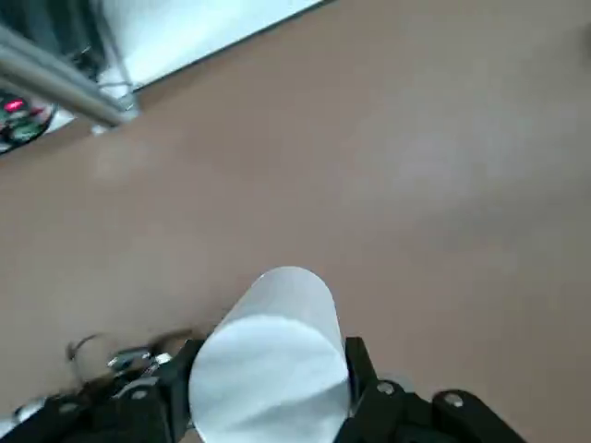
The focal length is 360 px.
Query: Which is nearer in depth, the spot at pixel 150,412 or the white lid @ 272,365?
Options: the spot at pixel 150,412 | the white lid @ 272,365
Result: the spot at pixel 150,412
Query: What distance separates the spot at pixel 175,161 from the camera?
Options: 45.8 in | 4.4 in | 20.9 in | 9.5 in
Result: 20.9 in
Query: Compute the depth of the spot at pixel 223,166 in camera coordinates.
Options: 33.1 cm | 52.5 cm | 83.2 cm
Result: 52.5 cm
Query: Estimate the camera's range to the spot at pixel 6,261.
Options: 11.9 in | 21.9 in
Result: 21.9 in
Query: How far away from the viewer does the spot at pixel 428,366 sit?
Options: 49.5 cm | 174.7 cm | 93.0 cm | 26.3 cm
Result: 49.5 cm
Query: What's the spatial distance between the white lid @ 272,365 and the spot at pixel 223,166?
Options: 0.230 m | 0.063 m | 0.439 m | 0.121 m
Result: 0.439 m
